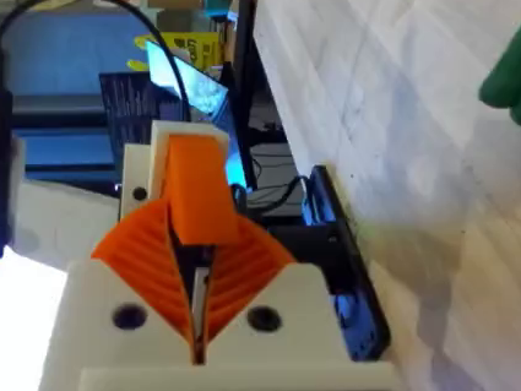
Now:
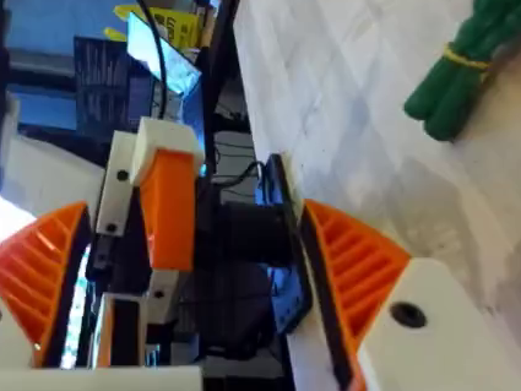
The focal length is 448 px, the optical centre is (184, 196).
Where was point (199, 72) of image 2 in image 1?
[225, 89]
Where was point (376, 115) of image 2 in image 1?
[437, 108]
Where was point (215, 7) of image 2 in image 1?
[233, 21]
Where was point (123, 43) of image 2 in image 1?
[146, 72]
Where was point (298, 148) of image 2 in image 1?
[344, 157]
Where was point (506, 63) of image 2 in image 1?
out of view
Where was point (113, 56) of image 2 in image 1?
[139, 87]
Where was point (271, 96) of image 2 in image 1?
[304, 102]
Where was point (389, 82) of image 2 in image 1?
[446, 66]
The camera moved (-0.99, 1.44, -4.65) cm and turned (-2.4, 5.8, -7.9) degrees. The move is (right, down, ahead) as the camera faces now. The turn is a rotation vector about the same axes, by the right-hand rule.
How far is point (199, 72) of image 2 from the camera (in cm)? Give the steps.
Same point in image 1: (225, 89)
Lens distortion: small
With the camera's turn undone = (225, 89) rotated by (2.4, -5.8, 7.9) degrees = (196, 73)
Disparity in x = 196 - 199 = -3 px, too small to triangulate
Depth ≈ 108.3 cm
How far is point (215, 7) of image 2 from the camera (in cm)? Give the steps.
Same point in image 1: (233, 21)
Lens distortion: small
With the camera's turn undone = (233, 21) rotated by (2.4, -5.8, 7.9) degrees = (213, 6)
Disparity in x = 213 - 215 = -2 px, too small to triangulate
Depth ≈ 154.8 cm
